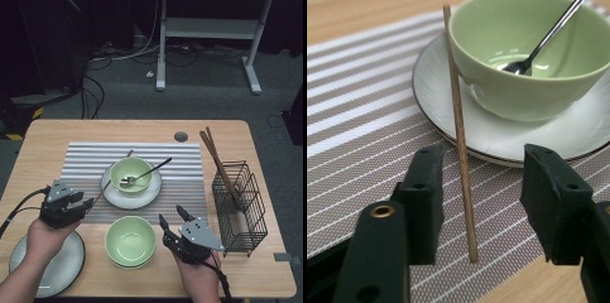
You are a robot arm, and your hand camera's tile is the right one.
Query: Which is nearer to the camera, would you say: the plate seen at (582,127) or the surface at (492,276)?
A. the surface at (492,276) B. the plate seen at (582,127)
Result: A.
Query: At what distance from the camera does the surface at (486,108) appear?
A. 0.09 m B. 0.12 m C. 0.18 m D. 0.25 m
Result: D.
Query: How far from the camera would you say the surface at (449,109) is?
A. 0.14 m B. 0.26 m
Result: B.
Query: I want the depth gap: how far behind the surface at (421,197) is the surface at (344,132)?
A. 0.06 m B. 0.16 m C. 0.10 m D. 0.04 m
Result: B.
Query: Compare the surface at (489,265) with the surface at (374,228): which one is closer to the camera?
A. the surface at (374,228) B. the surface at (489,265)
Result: A.
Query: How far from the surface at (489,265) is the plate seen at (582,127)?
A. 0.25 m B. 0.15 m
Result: B.
